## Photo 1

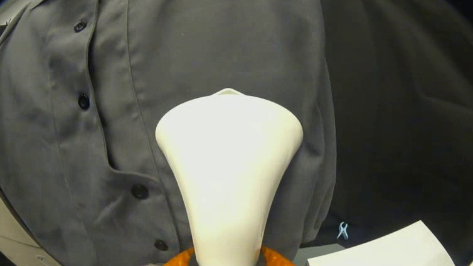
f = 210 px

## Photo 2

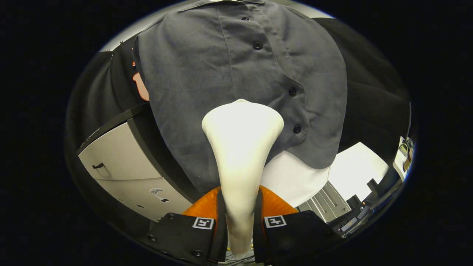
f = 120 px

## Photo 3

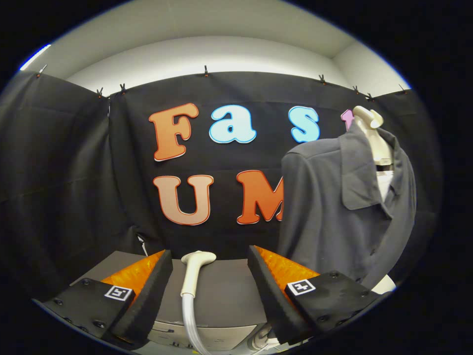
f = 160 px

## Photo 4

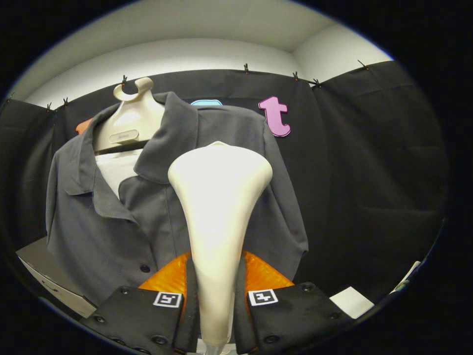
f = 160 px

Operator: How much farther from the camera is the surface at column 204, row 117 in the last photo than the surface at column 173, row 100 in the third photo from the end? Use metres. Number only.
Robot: 0.066
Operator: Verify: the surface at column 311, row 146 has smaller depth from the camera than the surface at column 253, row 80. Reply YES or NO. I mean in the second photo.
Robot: NO.
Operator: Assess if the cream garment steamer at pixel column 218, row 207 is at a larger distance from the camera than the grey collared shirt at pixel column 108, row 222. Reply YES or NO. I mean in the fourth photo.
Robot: NO.
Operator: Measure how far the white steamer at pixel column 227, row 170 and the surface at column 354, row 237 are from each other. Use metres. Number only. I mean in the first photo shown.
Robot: 1.429
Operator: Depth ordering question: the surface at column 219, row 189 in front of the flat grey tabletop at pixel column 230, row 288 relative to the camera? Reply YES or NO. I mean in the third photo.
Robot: NO.
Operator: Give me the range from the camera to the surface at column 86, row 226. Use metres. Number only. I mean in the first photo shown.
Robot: 0.172
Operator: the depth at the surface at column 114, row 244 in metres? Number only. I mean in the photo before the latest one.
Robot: 0.710
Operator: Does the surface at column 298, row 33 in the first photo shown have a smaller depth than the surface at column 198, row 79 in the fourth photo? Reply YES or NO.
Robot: YES.
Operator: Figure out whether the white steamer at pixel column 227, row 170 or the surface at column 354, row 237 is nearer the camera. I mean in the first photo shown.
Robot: white steamer at pixel column 227, row 170
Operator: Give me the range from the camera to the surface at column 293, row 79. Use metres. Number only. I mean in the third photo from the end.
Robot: 0.168
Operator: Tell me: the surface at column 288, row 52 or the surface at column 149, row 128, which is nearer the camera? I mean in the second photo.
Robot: surface at column 288, row 52
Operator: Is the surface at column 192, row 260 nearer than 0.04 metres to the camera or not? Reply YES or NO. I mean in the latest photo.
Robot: NO.
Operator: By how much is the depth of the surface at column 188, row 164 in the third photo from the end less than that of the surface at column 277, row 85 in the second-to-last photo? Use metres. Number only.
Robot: 0.677
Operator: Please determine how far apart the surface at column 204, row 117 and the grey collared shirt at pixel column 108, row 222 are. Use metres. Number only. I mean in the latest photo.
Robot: 0.225
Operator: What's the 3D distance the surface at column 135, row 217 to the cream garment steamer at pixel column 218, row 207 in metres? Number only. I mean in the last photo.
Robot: 0.135
